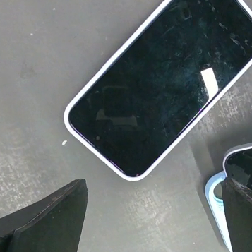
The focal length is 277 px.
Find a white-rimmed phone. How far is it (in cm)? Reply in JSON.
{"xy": [166, 77], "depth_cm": 19.5}
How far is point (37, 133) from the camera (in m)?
0.20
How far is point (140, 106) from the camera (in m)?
0.20
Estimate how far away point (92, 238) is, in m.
0.22
